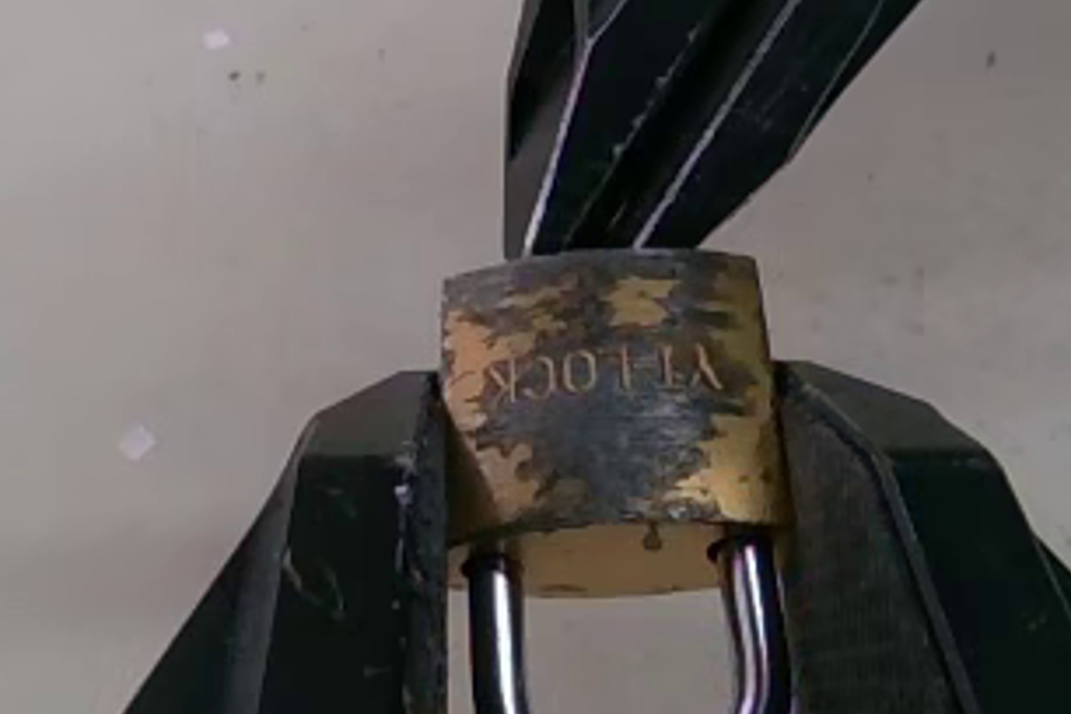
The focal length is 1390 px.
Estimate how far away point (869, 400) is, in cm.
9.0
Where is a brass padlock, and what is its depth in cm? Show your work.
Position in the image: (610, 414)
Edge pixels: (471, 553), (772, 544)
Apparent size = √((772 − 471)² + (553 − 544)²) = 301 px
True size ≈ 2.0 cm
Distance = focal length × true size / apparent size = 1390 × 2.0 / 301 = 9.2 cm
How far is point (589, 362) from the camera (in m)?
0.092
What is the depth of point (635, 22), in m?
0.100
